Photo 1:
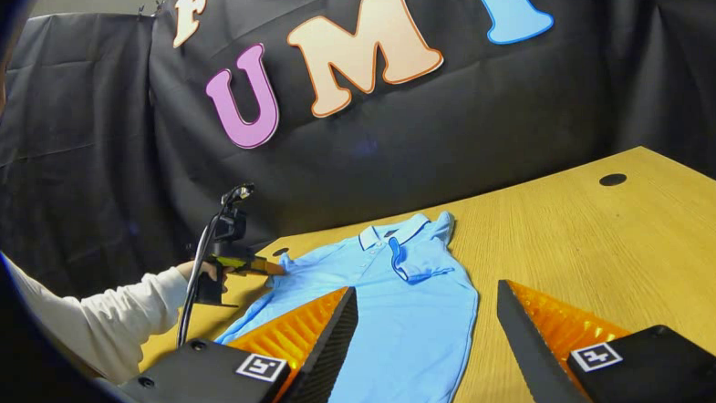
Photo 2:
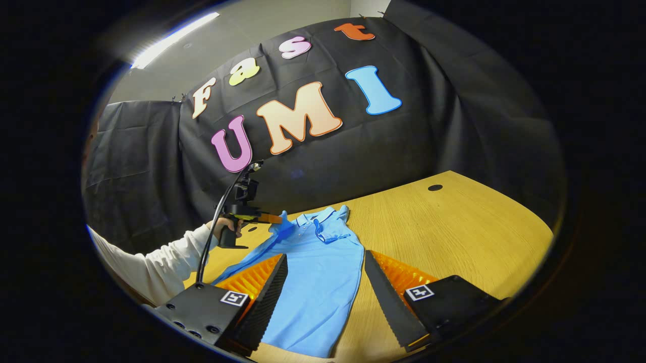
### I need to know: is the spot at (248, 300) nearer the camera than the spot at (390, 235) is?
Yes.

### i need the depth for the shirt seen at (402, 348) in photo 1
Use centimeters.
It's about 29.0 centimetres away.

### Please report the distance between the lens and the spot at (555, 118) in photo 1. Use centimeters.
53.0 centimetres or so.

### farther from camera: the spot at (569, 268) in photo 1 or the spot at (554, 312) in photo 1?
My answer is the spot at (569, 268) in photo 1.

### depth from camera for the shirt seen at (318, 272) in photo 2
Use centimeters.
Close to 29.4 centimetres.

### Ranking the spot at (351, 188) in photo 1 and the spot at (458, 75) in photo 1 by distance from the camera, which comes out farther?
Farther: the spot at (351, 188) in photo 1

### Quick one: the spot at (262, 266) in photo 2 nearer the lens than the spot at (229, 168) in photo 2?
Yes.

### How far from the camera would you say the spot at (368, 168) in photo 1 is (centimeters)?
I'd say 74.4 centimetres.

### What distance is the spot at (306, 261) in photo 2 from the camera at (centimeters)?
Depth: 34.6 centimetres.

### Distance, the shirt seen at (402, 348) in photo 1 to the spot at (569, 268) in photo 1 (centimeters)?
The distance is about 22.4 centimetres.

